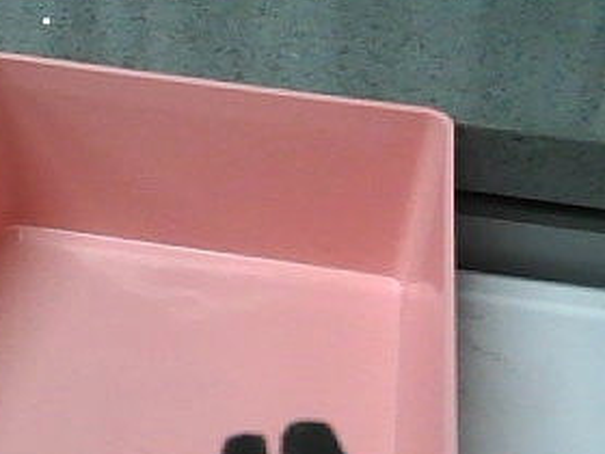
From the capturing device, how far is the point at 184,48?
560 mm

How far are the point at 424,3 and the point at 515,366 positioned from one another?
238 millimetres

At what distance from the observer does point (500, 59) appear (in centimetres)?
58.1

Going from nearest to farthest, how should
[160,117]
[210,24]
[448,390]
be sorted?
[448,390], [160,117], [210,24]

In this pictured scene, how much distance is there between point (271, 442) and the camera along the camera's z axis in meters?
0.447

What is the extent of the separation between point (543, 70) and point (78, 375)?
0.963 feet

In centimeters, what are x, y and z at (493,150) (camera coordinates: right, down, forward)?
(9.5, -3.8, 52.5)

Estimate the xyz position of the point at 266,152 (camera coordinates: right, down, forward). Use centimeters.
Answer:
(-1.8, -3.7, 52.1)

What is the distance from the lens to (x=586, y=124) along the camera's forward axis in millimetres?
528

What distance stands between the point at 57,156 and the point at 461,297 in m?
0.222

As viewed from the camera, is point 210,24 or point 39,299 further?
point 210,24

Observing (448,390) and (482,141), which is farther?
(482,141)

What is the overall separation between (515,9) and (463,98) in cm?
12.9

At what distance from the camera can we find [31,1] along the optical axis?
588mm

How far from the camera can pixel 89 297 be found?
0.522 metres

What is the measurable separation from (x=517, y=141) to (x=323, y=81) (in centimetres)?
10.3

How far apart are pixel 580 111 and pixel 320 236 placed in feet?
0.479

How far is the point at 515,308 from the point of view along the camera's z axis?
0.555 meters

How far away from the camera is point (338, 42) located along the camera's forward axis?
58.2cm

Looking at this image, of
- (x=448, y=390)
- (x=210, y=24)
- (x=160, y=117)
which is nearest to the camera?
(x=448, y=390)

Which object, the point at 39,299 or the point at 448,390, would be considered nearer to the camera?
the point at 448,390

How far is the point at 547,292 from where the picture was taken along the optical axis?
0.567m

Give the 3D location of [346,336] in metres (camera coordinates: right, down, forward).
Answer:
(0.022, 0.053, 0.516)
